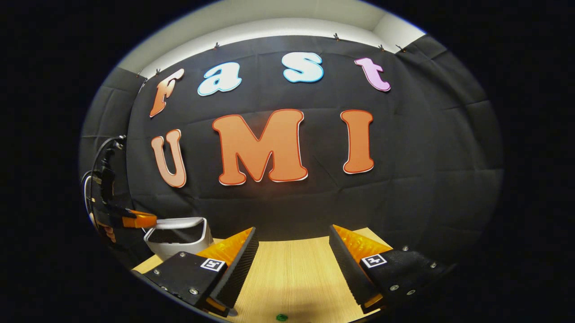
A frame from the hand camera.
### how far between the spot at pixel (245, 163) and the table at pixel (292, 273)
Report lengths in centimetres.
roughly 52cm

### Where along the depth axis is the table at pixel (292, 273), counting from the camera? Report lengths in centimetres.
roughly 38cm

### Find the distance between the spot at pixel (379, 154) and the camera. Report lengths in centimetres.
roughly 60cm

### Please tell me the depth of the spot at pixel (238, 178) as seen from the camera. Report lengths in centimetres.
roughly 58cm

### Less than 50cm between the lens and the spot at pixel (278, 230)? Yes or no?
no

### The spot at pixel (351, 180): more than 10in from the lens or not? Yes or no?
yes

